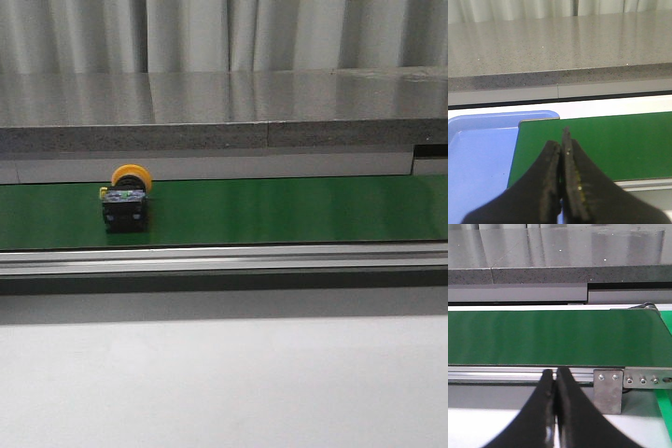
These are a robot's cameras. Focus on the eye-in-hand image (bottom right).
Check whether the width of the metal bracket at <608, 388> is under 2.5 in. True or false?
true

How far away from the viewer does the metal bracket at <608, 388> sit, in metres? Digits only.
0.309

